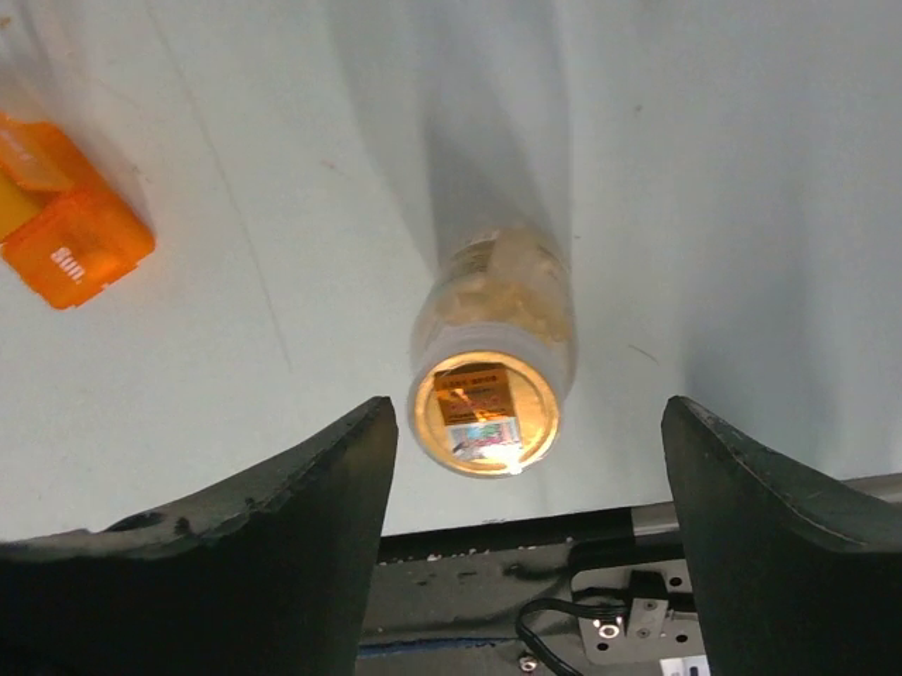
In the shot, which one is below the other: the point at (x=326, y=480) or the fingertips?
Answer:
The point at (x=326, y=480) appears below the fingertips in the shot.
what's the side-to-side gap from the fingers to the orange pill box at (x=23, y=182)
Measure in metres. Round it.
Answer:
My estimate is 0.16 m left.
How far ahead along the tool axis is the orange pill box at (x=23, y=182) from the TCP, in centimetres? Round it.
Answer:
The orange pill box at (x=23, y=182): 7 cm.
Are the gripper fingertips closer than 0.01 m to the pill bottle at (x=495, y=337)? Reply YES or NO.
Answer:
NO.
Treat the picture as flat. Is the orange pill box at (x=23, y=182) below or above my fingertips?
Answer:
In the picture, the orange pill box at (x=23, y=182) is above the fingertips.
